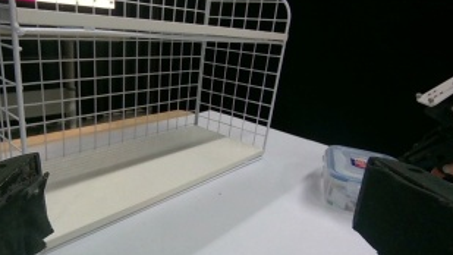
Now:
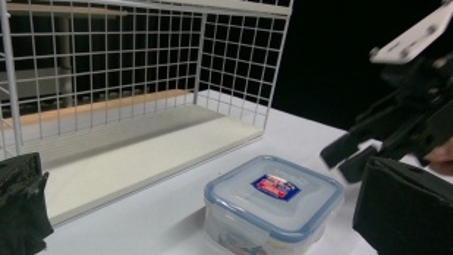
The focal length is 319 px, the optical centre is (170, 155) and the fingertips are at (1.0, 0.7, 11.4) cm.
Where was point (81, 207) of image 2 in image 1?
[84, 227]
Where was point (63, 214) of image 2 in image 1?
[68, 234]
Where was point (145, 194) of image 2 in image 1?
[148, 213]
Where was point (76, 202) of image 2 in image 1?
[80, 223]
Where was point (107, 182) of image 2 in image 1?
[110, 202]
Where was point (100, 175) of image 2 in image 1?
[103, 195]
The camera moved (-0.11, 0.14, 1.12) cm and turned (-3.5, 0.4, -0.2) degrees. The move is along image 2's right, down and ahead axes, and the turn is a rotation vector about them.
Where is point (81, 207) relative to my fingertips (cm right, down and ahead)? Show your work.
In image 1: (84, 227)
Lens distortion: small
Without the rotation = (84, 227) rotated by (3.5, -0.4, 0.2) degrees = (82, 207)
Parallax in x = 82 - 81 = 1 px, too small to triangulate
Estimated depth ~ 30.1 cm
Right of the camera = (x - centre x) * depth / focal length = (81 - 170) * 30.1 / 319 = -8.4 cm
Down from the camera = (y - centre y) * depth / focal length = (207 - 155) * 30.1 / 319 = 4.9 cm
From the fingertips = (right, down, depth) - fingertips = (-8.4, 4.9, 30.1) - (1.0, 0.7, 11.4) = (-9.4, 4.2, 18.7) cm
Between the fingers? no
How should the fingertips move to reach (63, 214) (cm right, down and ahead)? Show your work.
In image 1: (68, 234)
Lens distortion: small
Without the rotation = (68, 234) rotated by (3.5, -0.4, 0.2) degrees = (67, 213)
Parallax in x = 67 - 63 = 4 px, too small to triangulate
Estimated depth ~ 28.9 cm
Right of the camera = (x - centre x) * depth / focal length = (63 - 170) * 28.9 / 319 = -9.7 cm
Down from the camera = (y - centre y) * depth / focal length = (214 - 155) * 28.9 / 319 = 5.3 cm
From the fingertips = (right, down, depth) - fingertips = (-9.7, 5.3, 28.9) - (1.0, 0.7, 11.4) = (-10.7, 4.6, 17.5) cm
Between the fingers? no
